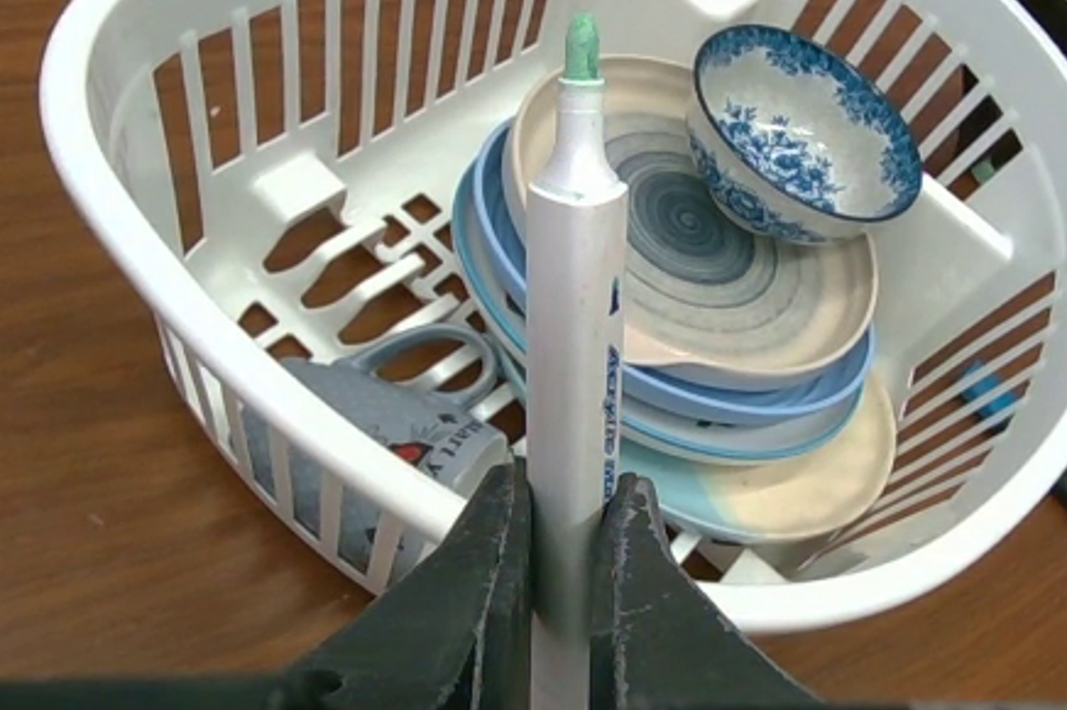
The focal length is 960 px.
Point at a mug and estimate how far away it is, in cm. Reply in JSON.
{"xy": [427, 427], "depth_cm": 34.0}
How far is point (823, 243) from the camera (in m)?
0.43
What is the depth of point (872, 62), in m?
0.57
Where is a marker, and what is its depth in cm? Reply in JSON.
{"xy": [578, 192], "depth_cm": 11.3}
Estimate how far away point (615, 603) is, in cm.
9.3
